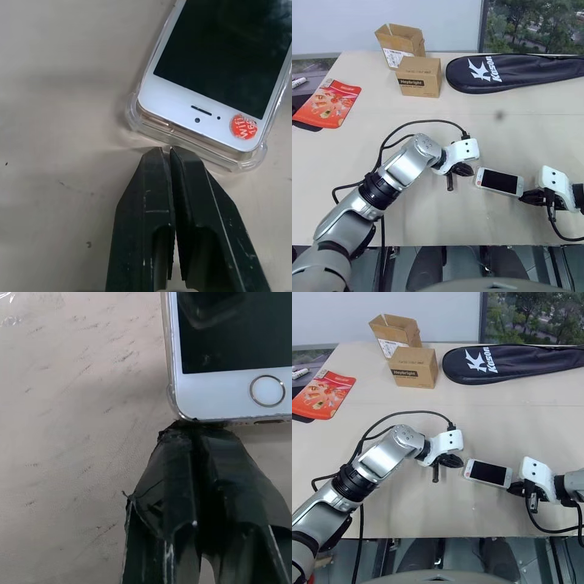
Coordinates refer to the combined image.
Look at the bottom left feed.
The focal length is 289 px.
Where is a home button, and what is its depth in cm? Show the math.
Position in the image: (266, 390)
Edge pixels: (249, 391), (285, 391)
Size in the image = 285 - 249 = 36 px
Actual size ≈ 1.1 cm
Distance = focal length * actual size / size in the image = 289 * 1.1 / 36 = 8.8 cm
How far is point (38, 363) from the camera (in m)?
0.117
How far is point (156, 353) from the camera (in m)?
0.111
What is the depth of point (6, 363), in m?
0.118
